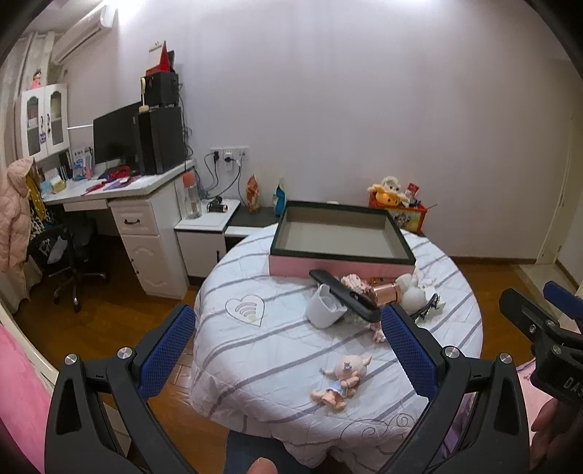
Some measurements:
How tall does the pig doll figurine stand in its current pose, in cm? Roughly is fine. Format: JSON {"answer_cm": 5}
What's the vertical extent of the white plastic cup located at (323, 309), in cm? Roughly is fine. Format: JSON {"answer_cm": 5}
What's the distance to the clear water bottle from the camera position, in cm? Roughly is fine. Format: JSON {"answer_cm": 121}
